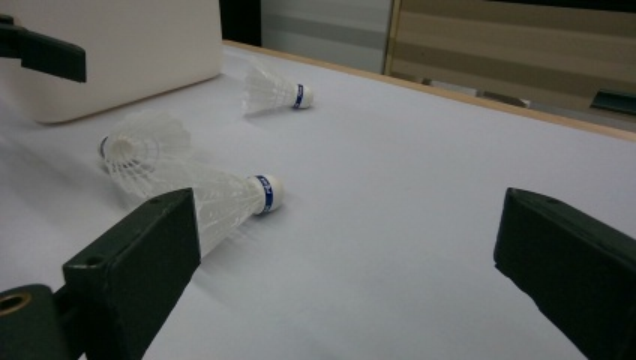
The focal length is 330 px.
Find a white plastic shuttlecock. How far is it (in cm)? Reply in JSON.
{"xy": [270, 93], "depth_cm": 35.4}
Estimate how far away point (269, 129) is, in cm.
33.7
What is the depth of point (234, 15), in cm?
163.7
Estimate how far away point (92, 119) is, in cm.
34.5
